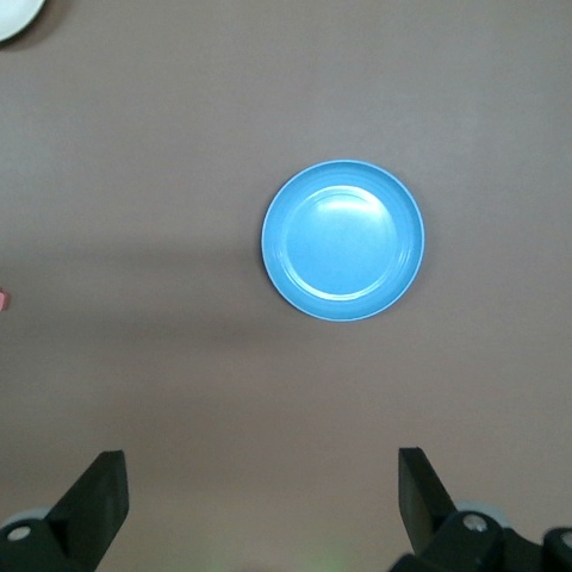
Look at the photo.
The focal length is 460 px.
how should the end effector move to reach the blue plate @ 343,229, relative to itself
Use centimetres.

right 7.6cm / up 8.4cm / forward 42.2cm

